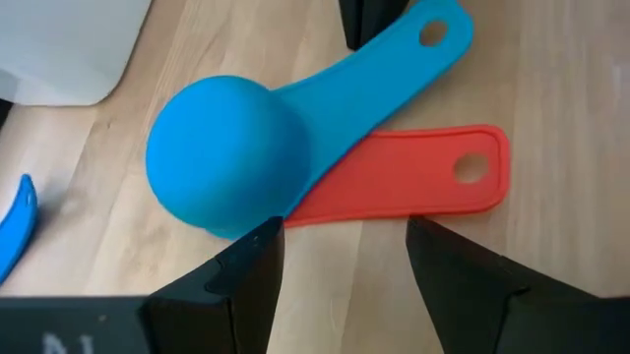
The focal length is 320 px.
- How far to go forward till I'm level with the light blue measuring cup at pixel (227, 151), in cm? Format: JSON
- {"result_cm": 1.0}
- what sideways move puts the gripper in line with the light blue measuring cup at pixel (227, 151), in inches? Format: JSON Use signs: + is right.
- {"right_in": -1.6}
